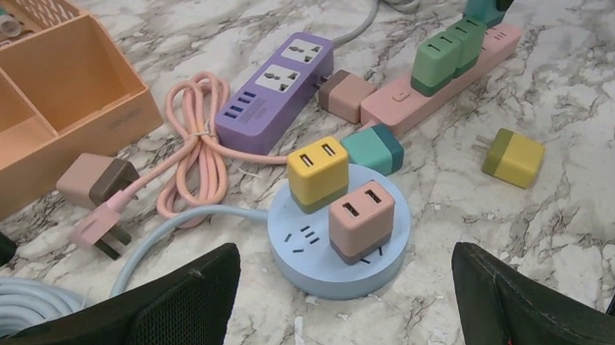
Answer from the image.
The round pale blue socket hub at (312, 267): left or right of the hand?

left

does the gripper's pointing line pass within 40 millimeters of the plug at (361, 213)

no

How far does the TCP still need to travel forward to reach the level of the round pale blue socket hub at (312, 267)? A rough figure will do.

3 inches

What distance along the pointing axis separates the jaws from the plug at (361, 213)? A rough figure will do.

3 inches

